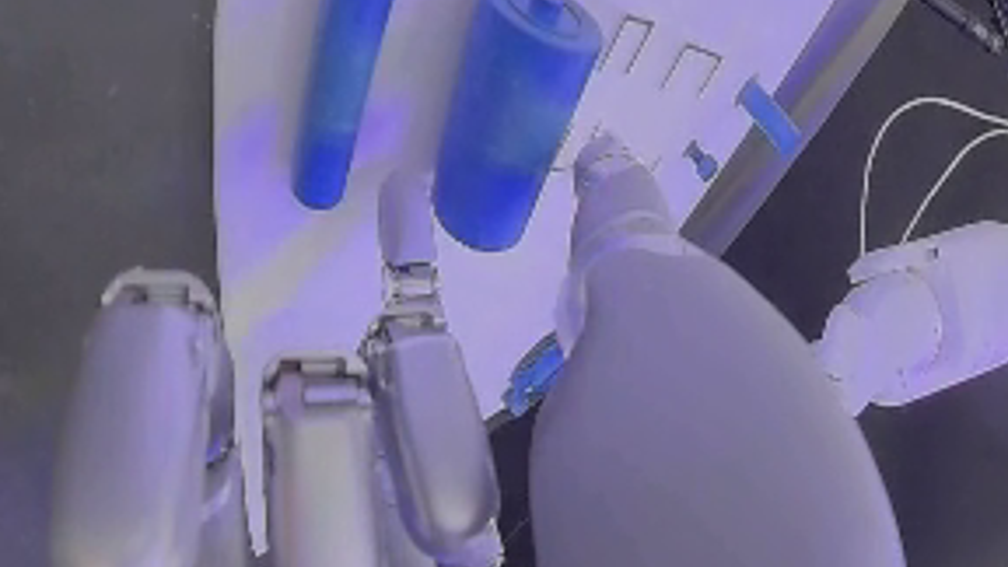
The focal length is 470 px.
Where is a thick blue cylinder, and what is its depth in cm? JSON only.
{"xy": [530, 54], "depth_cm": 10.0}
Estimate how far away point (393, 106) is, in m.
0.121
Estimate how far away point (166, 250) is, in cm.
10.1
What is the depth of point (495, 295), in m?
0.246
